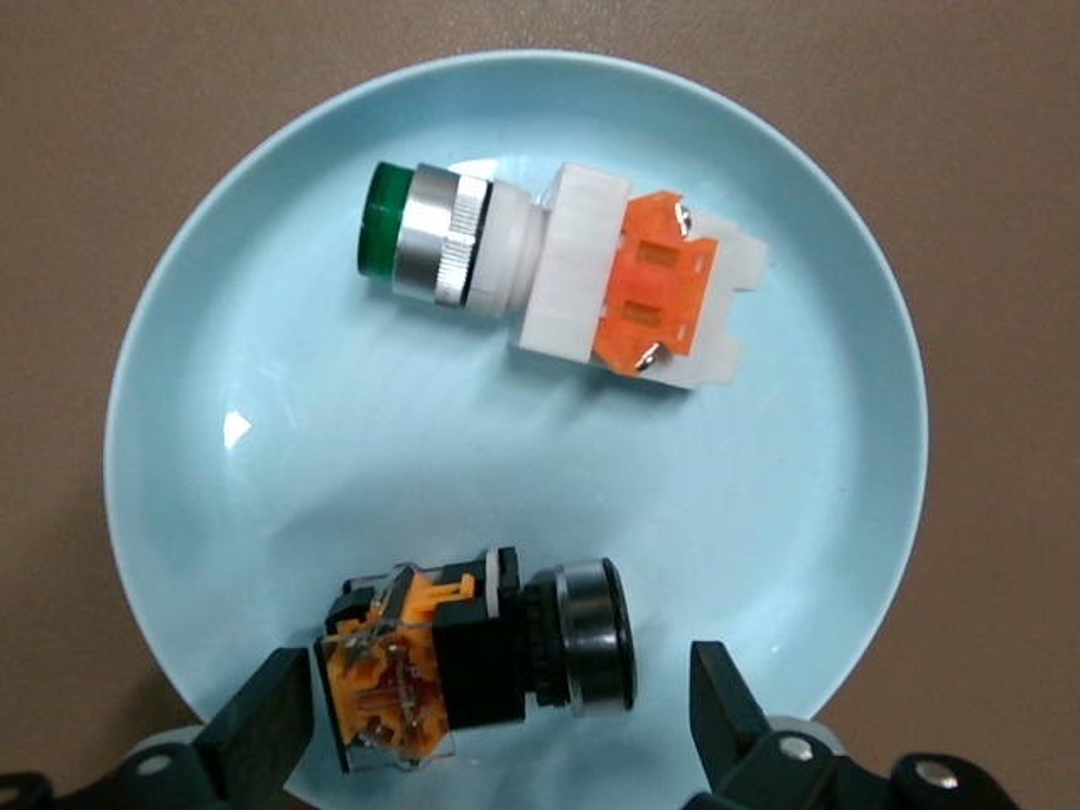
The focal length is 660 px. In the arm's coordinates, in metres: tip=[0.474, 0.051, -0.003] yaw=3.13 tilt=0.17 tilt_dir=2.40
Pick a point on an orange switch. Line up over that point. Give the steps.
Orange switch: at (481, 662)
Going straight down, the gripper lands at: (506, 659)
Gap right in the image ≈ -0.006 m
Gap up in the image ≈ 0.015 m
Image right, in the arm's axes = (cos(yaw), sin(yaw)) = (cos(3.13), sin(3.13)) = (-1.000, 0.012)
Image up, in the arm's axes = (-sin(yaw), cos(yaw)) = (-0.012, -1.000)
Move = gap right * image right + gap up * image up = -0.006 * (-1.000, 0.012) + 0.015 * (-0.012, -1.000) = (0.006, -0.015) m
Target = tip + move = (0.474, 0.051) + (0.006, -0.015) = (0.480, 0.036) m
Length of the move = sqrt(0.006^2 + (-0.015)^2) = 0.016 m
Already lined up (within 0.02 m)? 0.016 < 0.02, so yes
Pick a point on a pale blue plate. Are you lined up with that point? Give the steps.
Pale blue plate: at (810, 507)
Going straight down, the gripper lands at: (506, 659)
Gap right in the image ≈ 0.082 m
Gap up in the image ≈ 0.033 m
Image right, in the arm's axes = (cos(yaw), sin(yaw)) = (cos(3.13), sin(3.13)) = (-1.000, 0.012)
Image up, in the arm's axes = (-sin(yaw), cos(yaw)) = (-0.012, -1.000)
Move = gap right * image right + gap up * image up = 0.082 * (-1.000, 0.012) + 0.033 * (-0.012, -1.000) = (-0.082, -0.032) m
Target = tip + move = (0.474, 0.051) + (-0.082, -0.032) = (0.392, 0.019) m
Length of the move = sqrt((-0.082)^2 + (-0.032)^2) = 0.088 m
Lined up (within 0.02 m)? 0.088 >= 0.02, so no
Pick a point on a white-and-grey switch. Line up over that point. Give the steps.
White-and-grey switch: at (557, 279)
Going straight down, the gripper lands at: (506, 659)
Gap right in the image ≈ 0.012 m
Gap up in the image ≈ 0.093 m
Image right, in the arm's axes = (cos(yaw), sin(yaw)) = (cos(3.13), sin(3.13)) = (-1.000, 0.012)
Image up, in the arm's axes = (-sin(yaw), cos(yaw)) = (-0.012, -1.000)
Move = gap right * image right + gap up * image up = 0.012 * (-1.000, 0.012) + 0.093 * (-0.012, -1.000) = (-0.013, -0.093) m
Target = tip + move = (0.474, 0.051) + (-0.013, -0.093) = (0.461, -0.042) m
Length of the move = sqrt((-0.013)^2 + (-0.093)^2) = 0.094 m
Already lined up (within 0.02 m)? 0.094 >= 0.02, so no
